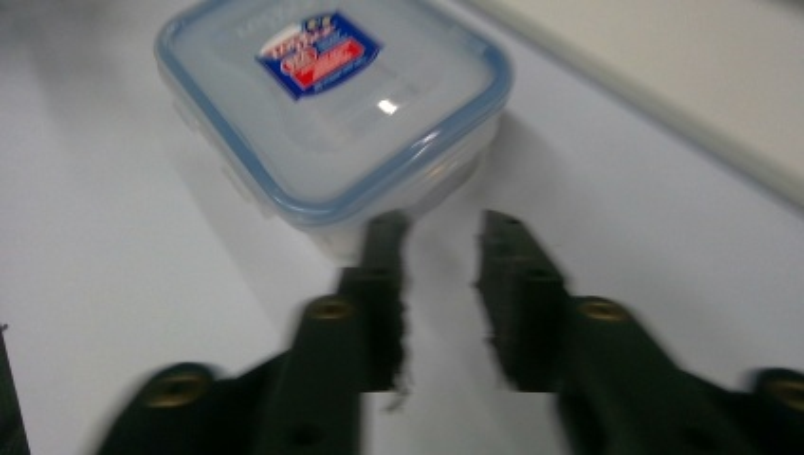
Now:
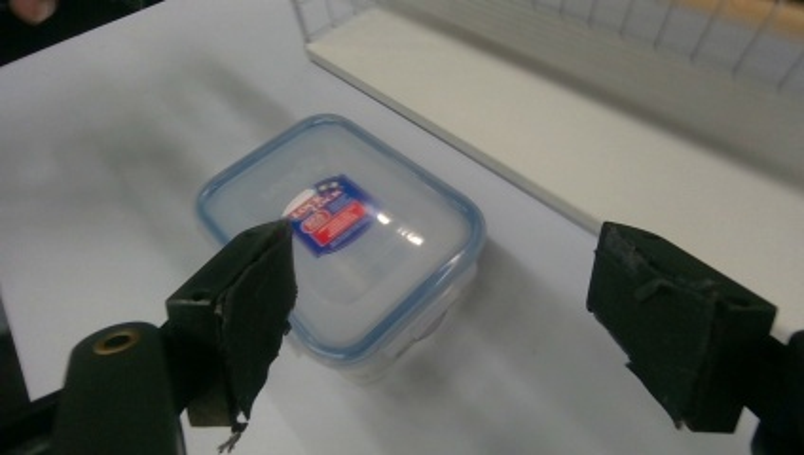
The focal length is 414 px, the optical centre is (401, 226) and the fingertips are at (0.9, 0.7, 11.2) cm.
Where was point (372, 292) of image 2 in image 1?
[359, 141]
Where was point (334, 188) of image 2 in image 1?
[326, 24]
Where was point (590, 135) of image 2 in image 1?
out of view
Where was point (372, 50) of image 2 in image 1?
out of view
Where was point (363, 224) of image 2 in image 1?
[356, 65]
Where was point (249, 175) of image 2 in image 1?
[225, 10]
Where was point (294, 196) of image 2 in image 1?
[276, 32]
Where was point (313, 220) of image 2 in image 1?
[296, 59]
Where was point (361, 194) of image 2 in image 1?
[358, 31]
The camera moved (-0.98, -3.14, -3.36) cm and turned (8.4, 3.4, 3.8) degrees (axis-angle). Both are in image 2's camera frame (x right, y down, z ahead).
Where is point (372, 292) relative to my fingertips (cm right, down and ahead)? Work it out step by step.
Same point in image 1: (359, 141)
Lens distortion: small
With the camera's turn undone = (359, 141) rotated by (-8.4, -3.4, -3.8) degrees = (331, 206)
Disparity in y = 206 - 292 = -86 px
Pixels from centre = 206 - 226 = -20 px
Depth = (focal length × move down - pixels from centre × move ahead) / disparity = (414 × (-3.14) - (-20) × (-3.36)) / (-86) = (-1299.96 - 67.2) / (-86) = -1367.16 / (-86) = 15.9 cm
Right of the camera = (x - centre x) × depth / focal length = (372 - 401) × 15.9 / 414 = -1.1 cm
Down from the camera = (y - centre y) × depth / focal length = (292 - 226) × 15.9 / 414 = 2.5 cm
Offset = (right, down, depth) - fingertips = (-1.1, 2.5, 15.9) - (0.9, 0.7, 11.2) = (-2.0, 1.8, 4.7) cm
Between the fingers? no
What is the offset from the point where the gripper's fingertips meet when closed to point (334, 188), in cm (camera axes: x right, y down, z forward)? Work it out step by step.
Same point in image 1: (326, 24)
Lens distortion: small
With the camera's turn undone = (326, 24) rotated by (-8.4, -3.4, -3.8) degrees = (295, 98)
Disparity in y = 98 - 188 = -90 px
Pixels from centre = 98 - 226 = -128 px
Depth = (focal length × move down - pixels from centre × move ahead) / disparity = (414 × (-3.14) - (-128) × (-3.36)) / (-90) = (-1299.96 - 430.08) / (-90) = -1730.04 / (-90) = 19.2 cm
Right of the camera = (x - centre x) × depth / focal length = (334 - 401) × 19.2 / 414 = -3.1 cm
Down from the camera = (y - centre y) × depth / focal length = (188 - 226) × 19.2 / 414 = -1.8 cm
Offset = (right, down, depth) - fingertips = (-3.1, -1.8, 19.2) - (0.9, 0.7, 11.2) = (-4.0, -2.5, 8.0) cm
Between the fingers? no
